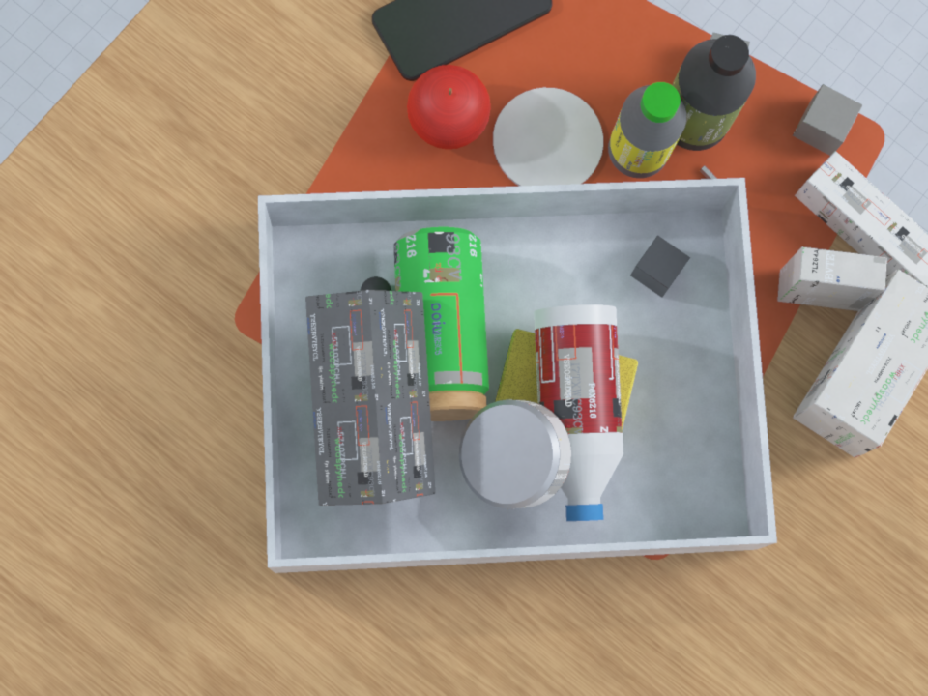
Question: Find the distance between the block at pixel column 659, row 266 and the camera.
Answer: 135 cm

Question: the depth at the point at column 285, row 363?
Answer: 135 cm

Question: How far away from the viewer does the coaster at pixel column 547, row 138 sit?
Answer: 140 cm

